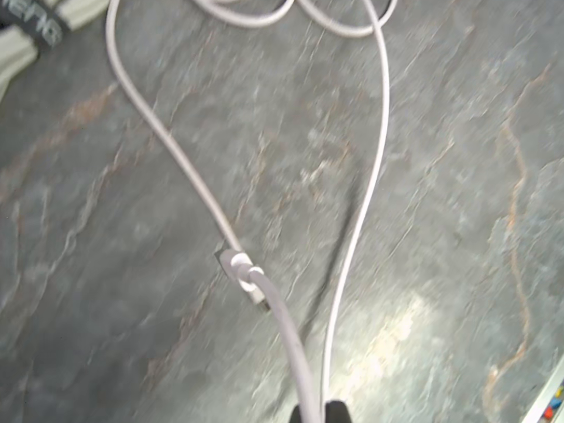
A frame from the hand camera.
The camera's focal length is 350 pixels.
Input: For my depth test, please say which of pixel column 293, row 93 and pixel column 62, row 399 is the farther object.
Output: pixel column 293, row 93
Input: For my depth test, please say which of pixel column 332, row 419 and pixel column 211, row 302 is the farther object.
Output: pixel column 211, row 302
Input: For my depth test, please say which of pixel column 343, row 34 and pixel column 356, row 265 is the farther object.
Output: pixel column 343, row 34
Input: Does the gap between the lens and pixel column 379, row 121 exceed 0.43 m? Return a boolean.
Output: false
